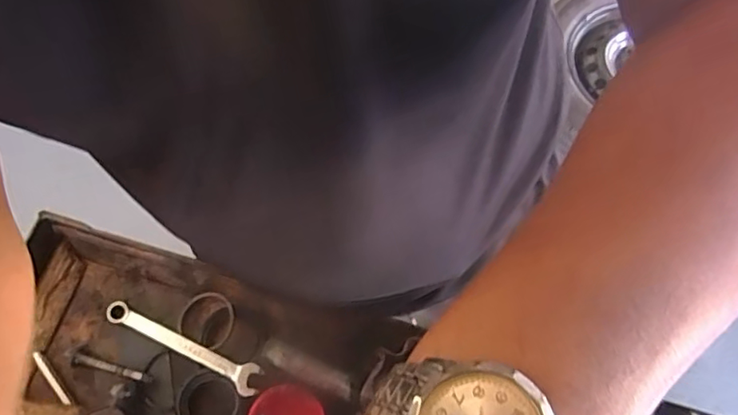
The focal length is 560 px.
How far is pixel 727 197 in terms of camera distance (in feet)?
0.564

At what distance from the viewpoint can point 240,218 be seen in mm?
317

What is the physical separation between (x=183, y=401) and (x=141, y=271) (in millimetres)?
142

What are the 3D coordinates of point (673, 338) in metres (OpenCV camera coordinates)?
(0.088, 0.038, 0.162)

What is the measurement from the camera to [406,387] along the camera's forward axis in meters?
0.163

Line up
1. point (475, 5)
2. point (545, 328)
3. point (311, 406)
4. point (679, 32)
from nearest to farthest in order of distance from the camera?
point (545, 328) < point (679, 32) < point (475, 5) < point (311, 406)

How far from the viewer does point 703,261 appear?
0.542 feet

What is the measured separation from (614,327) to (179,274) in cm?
49.5

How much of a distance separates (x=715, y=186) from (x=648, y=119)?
1.30 inches

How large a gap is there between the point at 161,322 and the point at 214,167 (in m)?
0.323

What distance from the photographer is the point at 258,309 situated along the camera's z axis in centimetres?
55.1

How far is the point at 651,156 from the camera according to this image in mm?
181

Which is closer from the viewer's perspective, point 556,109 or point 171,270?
point 556,109

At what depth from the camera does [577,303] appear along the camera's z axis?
16.1 cm

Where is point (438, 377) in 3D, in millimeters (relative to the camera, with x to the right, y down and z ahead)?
(19, 47, 155)

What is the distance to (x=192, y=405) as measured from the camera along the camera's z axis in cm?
52.1

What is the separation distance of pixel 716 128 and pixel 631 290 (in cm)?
6.2

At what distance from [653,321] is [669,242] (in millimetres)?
24

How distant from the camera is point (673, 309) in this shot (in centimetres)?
16.2

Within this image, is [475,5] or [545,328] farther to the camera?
[475,5]

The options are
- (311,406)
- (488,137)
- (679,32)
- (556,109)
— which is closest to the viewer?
(679,32)

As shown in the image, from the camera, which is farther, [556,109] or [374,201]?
[556,109]

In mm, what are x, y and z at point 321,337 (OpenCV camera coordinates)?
(-47, 127, 552)
